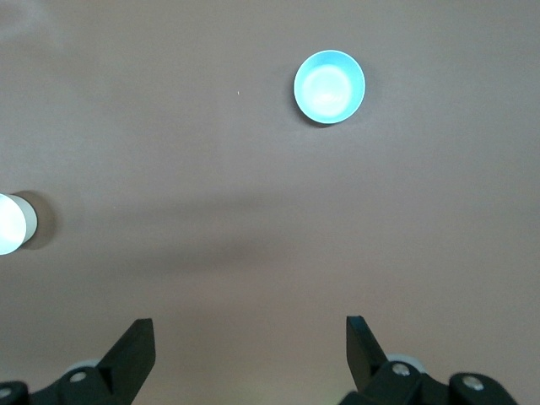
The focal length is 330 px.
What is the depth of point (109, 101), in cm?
60.4
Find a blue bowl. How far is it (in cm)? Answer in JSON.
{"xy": [329, 87], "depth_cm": 58.6}
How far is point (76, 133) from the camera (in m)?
0.62
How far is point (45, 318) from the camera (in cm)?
67.7
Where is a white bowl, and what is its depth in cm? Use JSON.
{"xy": [10, 223], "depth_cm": 59.4}
